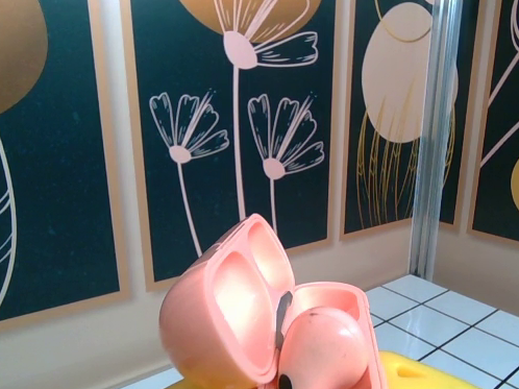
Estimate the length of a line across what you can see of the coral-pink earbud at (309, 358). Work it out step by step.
True size ≈ 1.4 cm
Endpoints: (279, 358), (367, 358)
Size in pixels = 367 - 279 = 88 px
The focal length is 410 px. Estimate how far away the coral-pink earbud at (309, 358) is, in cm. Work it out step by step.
Distance = focal length · true size / size in pixels = 410 · 1.4 / 88 = 6.5 cm
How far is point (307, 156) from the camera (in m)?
0.665
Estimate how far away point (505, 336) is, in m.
0.650
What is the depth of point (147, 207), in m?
0.513
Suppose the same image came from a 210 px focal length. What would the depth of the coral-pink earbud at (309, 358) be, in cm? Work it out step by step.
Distance = focal length · true size / size in pixels = 210 · 1.4 / 88 = 3.3 cm
